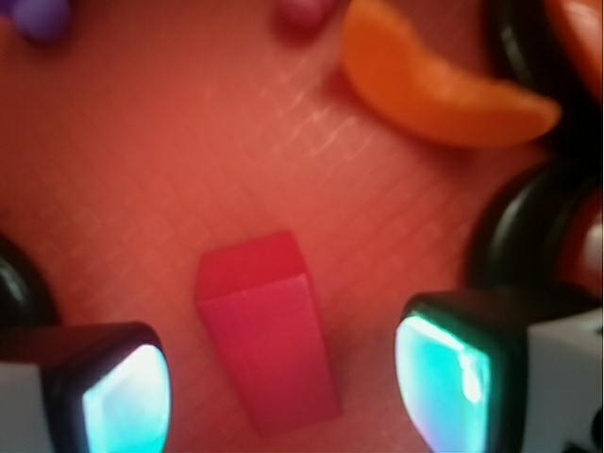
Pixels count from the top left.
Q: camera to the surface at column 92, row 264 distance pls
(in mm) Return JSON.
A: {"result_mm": 96}
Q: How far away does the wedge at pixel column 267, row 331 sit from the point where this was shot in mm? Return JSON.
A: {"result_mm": 81}
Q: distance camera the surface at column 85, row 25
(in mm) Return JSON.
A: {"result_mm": 95}
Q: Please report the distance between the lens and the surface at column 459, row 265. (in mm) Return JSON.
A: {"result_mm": 104}
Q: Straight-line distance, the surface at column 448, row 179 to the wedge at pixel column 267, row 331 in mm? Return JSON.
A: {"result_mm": 77}
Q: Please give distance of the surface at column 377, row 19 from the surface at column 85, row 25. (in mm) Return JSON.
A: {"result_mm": 94}
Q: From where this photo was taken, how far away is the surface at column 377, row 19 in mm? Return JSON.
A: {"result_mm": 75}
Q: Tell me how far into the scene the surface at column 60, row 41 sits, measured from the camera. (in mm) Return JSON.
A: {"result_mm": 95}
